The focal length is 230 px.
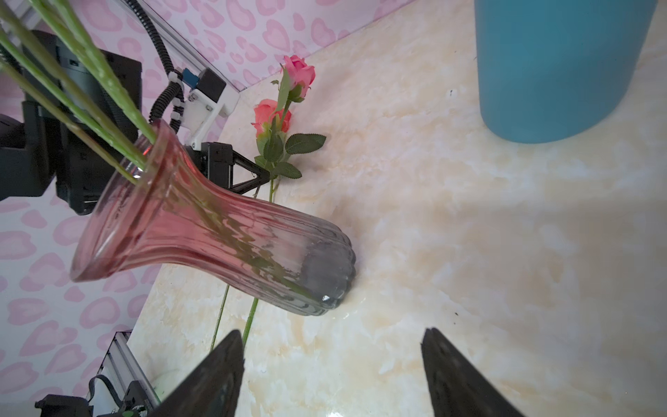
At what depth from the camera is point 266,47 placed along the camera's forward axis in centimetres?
61.3

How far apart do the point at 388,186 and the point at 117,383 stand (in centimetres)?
68.4

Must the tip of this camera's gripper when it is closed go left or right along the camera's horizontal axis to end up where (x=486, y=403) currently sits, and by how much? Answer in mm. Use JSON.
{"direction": "right", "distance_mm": 40}

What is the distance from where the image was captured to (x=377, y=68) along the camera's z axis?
1.273ft

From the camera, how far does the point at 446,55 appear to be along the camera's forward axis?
0.314 m

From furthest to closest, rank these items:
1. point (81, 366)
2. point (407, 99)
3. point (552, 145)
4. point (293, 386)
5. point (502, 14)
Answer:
point (81, 366), point (407, 99), point (293, 386), point (552, 145), point (502, 14)

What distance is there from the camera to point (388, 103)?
34.4 centimetres

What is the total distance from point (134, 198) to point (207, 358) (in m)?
0.082

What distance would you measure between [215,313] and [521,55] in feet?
1.571

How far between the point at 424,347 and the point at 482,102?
0.733ft

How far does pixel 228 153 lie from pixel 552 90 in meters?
0.299

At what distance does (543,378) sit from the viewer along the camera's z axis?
0.159m

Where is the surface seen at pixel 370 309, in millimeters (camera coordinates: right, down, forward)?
(41, 98, 245)

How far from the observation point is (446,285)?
21.3 centimetres

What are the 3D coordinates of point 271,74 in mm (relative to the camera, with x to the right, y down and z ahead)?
(-177, -374, 689)

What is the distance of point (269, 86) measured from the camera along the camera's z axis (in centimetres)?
63.0

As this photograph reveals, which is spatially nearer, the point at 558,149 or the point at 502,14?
the point at 502,14

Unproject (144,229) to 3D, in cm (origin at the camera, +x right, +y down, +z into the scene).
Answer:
(-9.4, 0.9, 11.7)

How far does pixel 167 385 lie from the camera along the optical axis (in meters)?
0.398

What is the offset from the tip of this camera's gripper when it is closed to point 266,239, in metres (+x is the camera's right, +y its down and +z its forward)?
(-0.052, -0.027, 0.097)

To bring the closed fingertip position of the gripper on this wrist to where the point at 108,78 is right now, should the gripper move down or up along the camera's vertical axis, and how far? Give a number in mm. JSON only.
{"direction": "up", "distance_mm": 108}

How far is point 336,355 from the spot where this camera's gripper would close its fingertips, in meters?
0.181

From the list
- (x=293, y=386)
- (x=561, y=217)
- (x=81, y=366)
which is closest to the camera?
(x=561, y=217)

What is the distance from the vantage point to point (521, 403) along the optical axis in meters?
0.160

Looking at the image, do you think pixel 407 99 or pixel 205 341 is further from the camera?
pixel 205 341

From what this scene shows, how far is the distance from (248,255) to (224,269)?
1.9cm

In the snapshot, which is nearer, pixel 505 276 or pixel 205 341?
pixel 505 276
